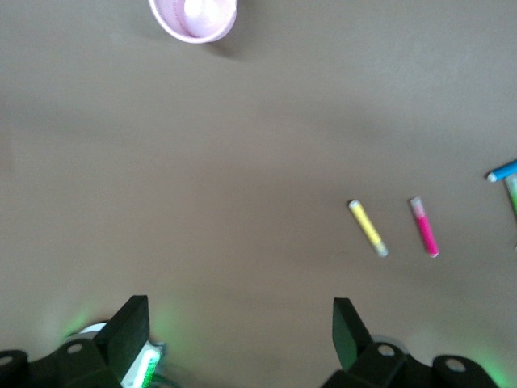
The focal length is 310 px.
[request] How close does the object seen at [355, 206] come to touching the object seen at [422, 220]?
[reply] 6.6 cm
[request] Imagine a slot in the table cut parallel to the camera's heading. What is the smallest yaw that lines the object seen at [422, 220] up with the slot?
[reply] 24°
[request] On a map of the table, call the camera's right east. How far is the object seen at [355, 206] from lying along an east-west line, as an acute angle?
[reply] 56°
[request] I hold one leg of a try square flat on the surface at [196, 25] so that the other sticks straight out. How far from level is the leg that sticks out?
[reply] 86°
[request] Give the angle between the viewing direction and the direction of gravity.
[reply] 25°
